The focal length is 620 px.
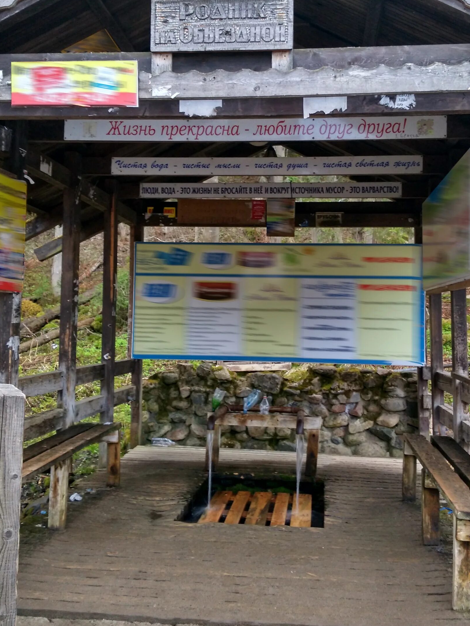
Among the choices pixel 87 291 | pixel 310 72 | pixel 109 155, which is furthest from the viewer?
pixel 87 291

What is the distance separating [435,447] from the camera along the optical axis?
5530 millimetres

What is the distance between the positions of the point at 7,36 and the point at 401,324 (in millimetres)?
4949

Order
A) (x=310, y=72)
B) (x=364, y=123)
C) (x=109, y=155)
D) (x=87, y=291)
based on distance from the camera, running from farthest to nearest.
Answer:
(x=87, y=291) → (x=109, y=155) → (x=364, y=123) → (x=310, y=72)

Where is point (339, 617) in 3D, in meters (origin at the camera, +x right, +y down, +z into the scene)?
(0.59, 1.71, 3.58)

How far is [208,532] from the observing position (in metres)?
5.08

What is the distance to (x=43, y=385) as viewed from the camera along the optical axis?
5685 millimetres

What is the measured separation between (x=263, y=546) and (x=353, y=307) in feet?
10.7

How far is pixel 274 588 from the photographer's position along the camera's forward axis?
399 centimetres

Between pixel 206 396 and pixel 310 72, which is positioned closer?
pixel 310 72

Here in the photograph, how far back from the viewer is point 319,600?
3.81 meters

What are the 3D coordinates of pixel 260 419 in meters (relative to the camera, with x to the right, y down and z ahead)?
(0.27, 1.12, 6.62)

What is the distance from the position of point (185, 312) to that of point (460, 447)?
3.48 meters

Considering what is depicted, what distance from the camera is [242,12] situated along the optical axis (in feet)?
12.8

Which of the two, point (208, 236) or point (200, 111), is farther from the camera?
point (208, 236)

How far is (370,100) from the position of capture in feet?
12.7

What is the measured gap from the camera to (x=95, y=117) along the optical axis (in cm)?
402

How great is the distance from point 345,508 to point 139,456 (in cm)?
302

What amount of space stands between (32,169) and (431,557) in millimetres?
4514

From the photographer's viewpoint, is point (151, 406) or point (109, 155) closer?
point (109, 155)

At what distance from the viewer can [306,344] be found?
7.30 m

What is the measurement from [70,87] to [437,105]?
7.64 ft

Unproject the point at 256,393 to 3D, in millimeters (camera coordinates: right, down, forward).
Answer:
(250, 930, 7238)
